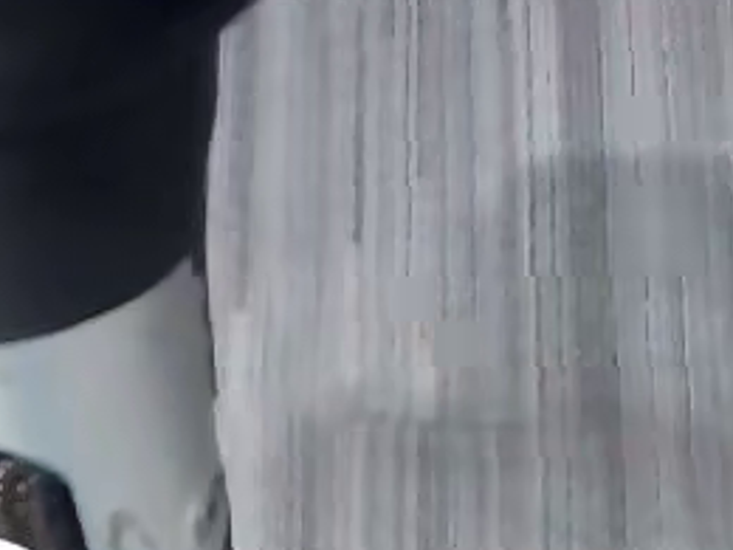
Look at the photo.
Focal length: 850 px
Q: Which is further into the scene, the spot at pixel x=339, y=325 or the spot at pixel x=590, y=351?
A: the spot at pixel x=339, y=325
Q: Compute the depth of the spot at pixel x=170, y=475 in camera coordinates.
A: 7.2 centimeters
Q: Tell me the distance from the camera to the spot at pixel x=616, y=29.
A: 63.9 centimeters
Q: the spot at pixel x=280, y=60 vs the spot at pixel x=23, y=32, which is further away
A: the spot at pixel x=280, y=60
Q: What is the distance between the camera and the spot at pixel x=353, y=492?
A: 69.4 centimeters
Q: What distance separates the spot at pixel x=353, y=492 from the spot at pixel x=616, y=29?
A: 41.1 centimeters
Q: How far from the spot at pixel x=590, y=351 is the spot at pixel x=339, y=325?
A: 20.8 centimeters
